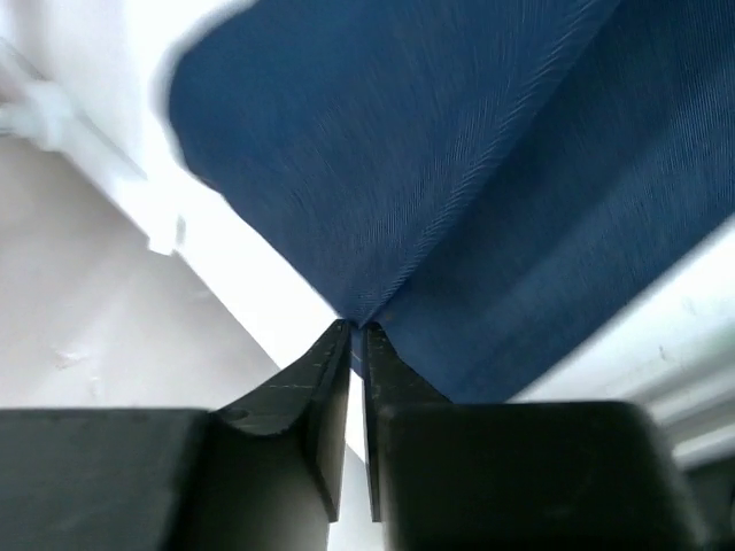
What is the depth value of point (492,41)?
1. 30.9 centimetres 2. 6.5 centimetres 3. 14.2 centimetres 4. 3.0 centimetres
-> 3. 14.2 centimetres
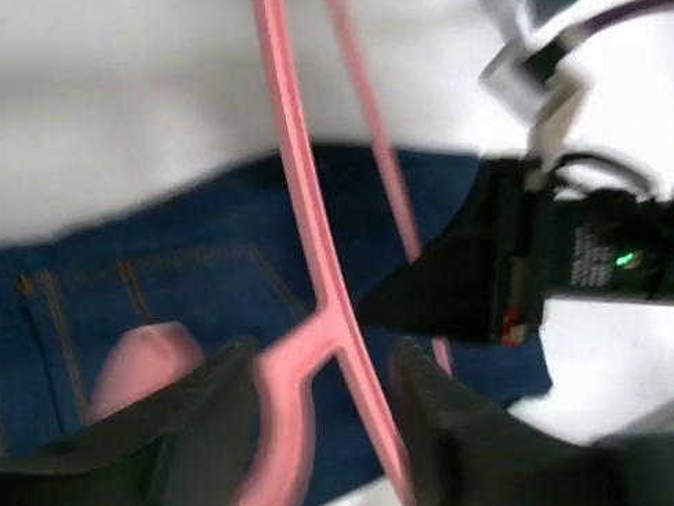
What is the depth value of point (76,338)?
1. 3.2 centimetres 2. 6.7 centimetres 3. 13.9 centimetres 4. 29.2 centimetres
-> 4. 29.2 centimetres
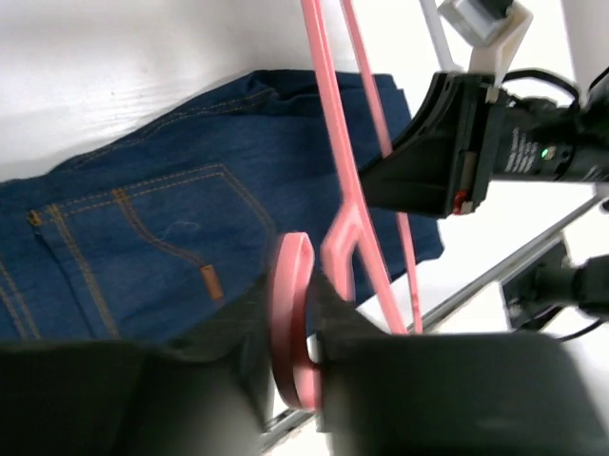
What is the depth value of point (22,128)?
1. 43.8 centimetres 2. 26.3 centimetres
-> 2. 26.3 centimetres
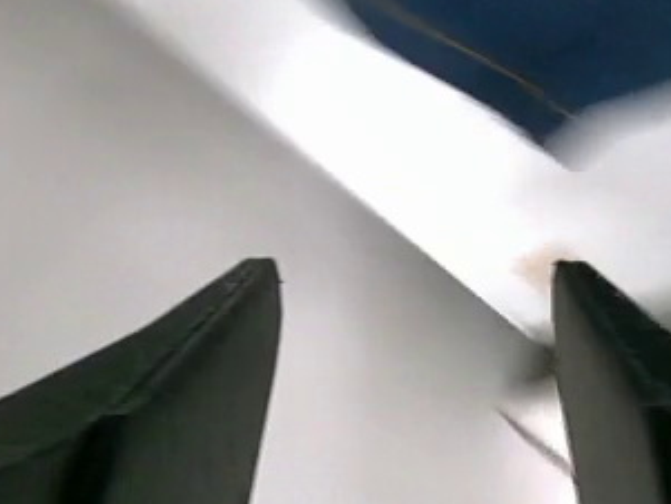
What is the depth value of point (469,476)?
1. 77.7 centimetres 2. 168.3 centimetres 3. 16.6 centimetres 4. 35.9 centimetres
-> 4. 35.9 centimetres
